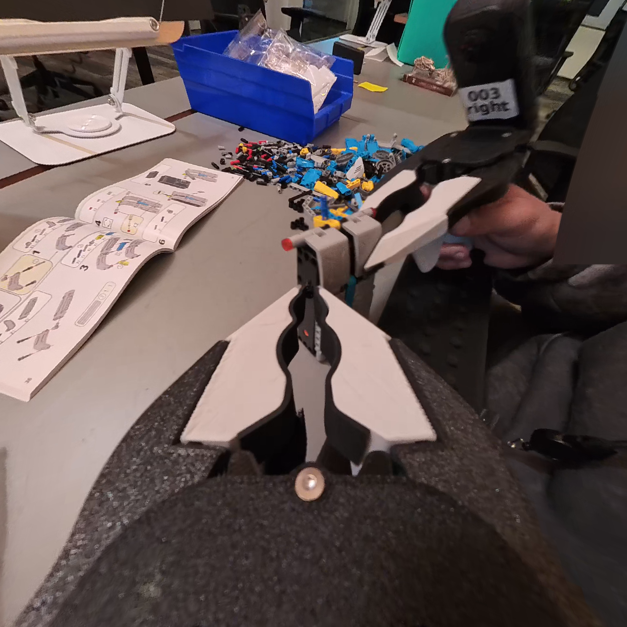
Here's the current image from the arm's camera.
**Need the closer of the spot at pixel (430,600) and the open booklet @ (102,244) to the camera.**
That's the spot at pixel (430,600).

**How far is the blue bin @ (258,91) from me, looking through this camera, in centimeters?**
The camera is 46.4 centimeters from the blue bin @ (258,91).

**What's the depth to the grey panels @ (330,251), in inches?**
It's about 6.5 inches away.

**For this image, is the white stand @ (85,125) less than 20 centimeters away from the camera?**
no

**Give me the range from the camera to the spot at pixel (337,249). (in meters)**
That's 0.168 meters.

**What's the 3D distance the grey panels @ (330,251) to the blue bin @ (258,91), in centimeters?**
My estimate is 47.4 centimeters.

